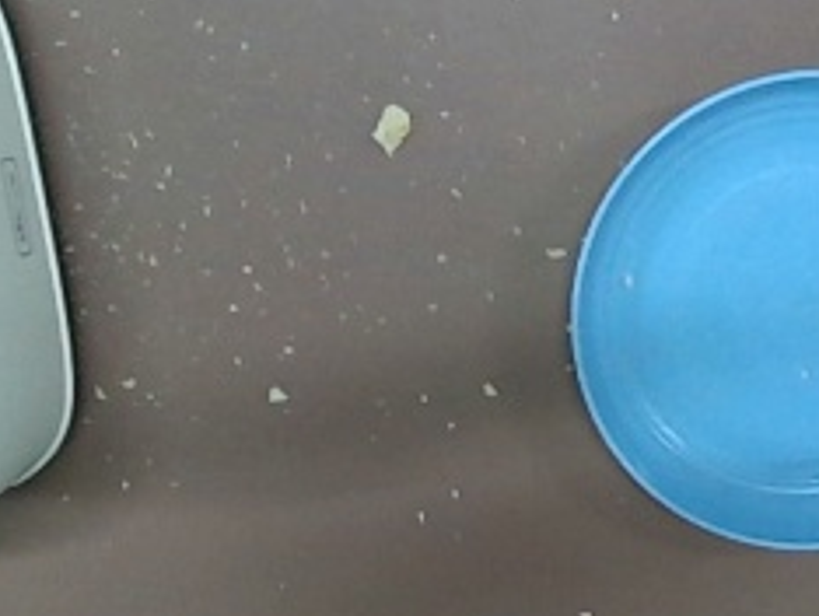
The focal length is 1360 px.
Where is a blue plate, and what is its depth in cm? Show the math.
Pixel: (813, 274)
Opposite edges: (813, 71), (813, 547)
Size in pixels = 547 - 71 = 476 px
True size ≈ 19.9 cm
Distance = focal length × true size / size in pixels = 1360 × 19.9 / 476 = 56.9 cm
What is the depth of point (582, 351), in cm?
55.0
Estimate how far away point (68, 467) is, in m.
0.571
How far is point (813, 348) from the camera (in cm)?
57.0
